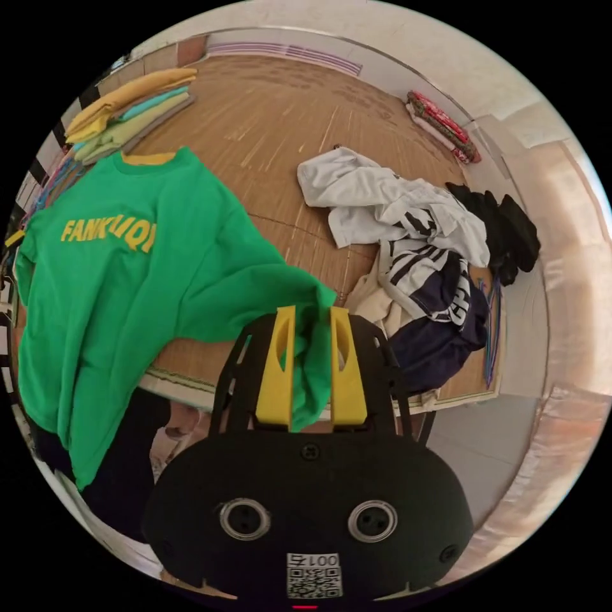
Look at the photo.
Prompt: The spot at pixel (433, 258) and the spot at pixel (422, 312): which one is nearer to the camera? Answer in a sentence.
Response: I'd say the spot at pixel (422, 312).

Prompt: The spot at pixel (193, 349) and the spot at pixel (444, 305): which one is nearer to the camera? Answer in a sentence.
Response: I'd say the spot at pixel (193, 349).

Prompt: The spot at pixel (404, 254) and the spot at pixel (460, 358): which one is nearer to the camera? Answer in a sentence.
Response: I'd say the spot at pixel (404, 254).

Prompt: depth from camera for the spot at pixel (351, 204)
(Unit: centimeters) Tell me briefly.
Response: About 25 centimeters.

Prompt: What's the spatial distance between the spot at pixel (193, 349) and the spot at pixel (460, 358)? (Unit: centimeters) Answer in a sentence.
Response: My estimate is 50 centimeters.

